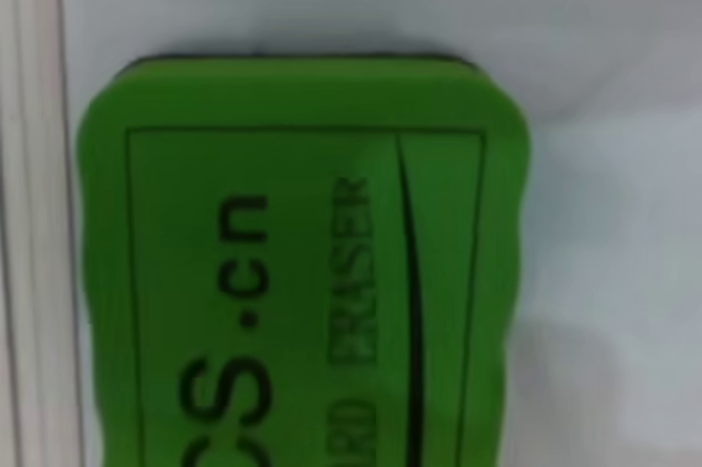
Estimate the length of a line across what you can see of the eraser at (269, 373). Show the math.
True size ≈ 6.0 cm
Edge pixels: (94, 373), (504, 373)
Apparent size = 504 - 94 = 410 px
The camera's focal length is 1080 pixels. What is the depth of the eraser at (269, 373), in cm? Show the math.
Distance = focal length × true size / apparent size = 1080 × 6.0 / 410 = 15.8 cm
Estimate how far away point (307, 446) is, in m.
0.162
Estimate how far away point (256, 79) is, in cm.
14.6
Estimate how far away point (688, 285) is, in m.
0.172
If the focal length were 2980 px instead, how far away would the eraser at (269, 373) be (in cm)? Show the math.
Distance = focal length × true size / apparent size = 2980 × 6.0 / 410 = 43.6 cm
